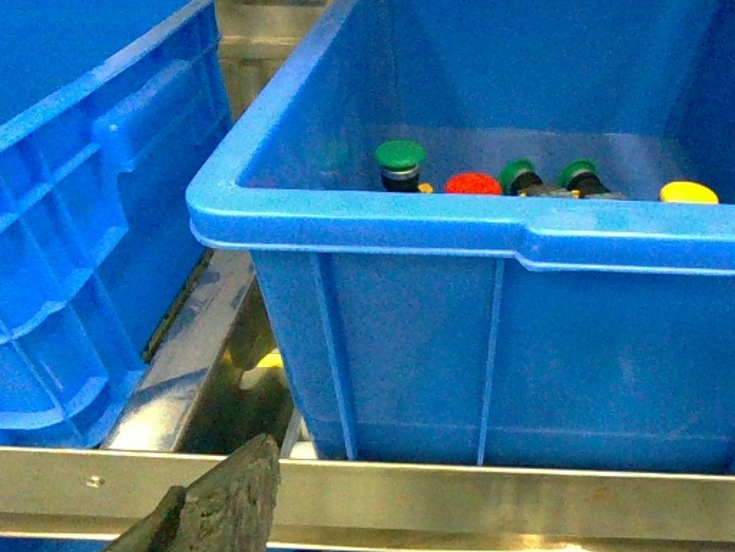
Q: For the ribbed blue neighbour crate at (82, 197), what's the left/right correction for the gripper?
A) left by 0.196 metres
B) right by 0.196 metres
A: A) left by 0.196 metres
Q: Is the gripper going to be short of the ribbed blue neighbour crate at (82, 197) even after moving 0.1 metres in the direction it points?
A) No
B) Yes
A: B) Yes
